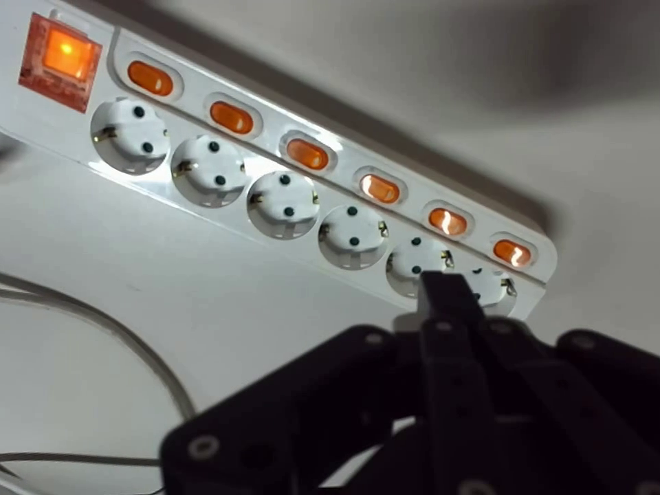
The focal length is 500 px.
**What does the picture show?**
A black gripper is over a white power strip with a row of round sockets, orange switches and a larger lit switch at one end, with grey cables lying nearby on a pale surface.

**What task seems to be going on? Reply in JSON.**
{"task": "moving a black gripper near a power strip, perhaps to operate its switches or sockets"}

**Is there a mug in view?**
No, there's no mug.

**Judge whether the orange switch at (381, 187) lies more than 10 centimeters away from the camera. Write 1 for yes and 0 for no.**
1

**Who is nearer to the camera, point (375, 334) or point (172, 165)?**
Point (375, 334) is the nearer one.

